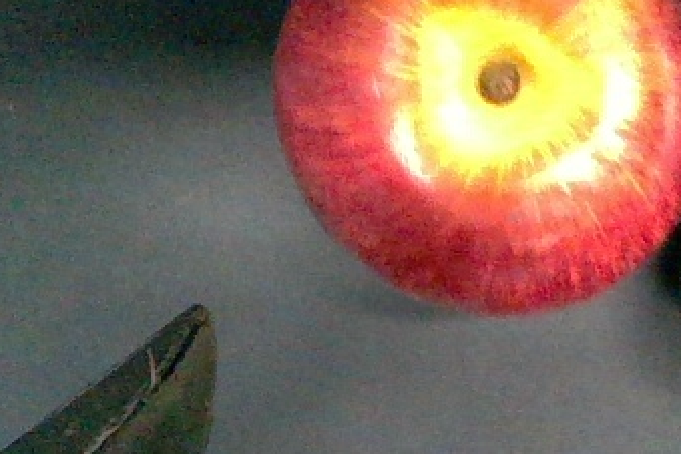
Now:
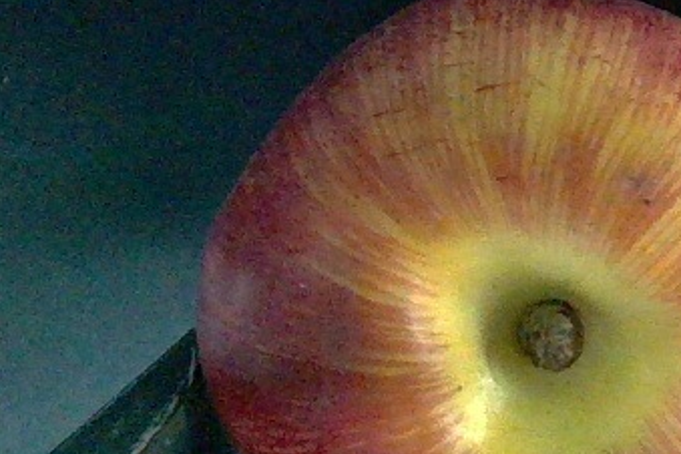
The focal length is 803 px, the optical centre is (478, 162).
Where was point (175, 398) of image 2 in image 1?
on the gripper
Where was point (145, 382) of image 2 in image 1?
on the gripper
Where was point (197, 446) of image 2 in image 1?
on the gripper
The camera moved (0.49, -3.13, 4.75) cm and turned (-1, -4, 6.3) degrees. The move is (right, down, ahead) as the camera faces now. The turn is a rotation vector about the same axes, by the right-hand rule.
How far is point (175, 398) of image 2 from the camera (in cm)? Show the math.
Same point in image 1: it moves with the camera, so can't triangulate
Depth ≈ 7.8 cm
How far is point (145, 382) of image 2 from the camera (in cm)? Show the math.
Same point in image 1: it moves with the camera, so can't triangulate
Depth ≈ 8.1 cm
